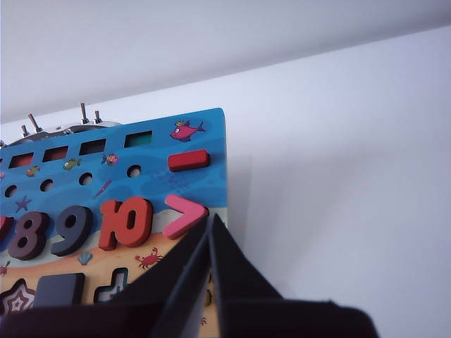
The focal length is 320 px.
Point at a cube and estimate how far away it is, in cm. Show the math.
Position in the image: (58, 290)
Edge pixels: (36, 292), (83, 288)
Apparent span = sqrt((83 - 36)**2 + (292 - 288)**2) = 47 px
Physical span ~ 3.4 cm
Depth = focal length * physical span / apparent span = 320 * 3.4 / 47 = 23.1 cm
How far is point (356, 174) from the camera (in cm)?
28.8
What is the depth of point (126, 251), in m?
0.23
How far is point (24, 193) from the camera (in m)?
0.28
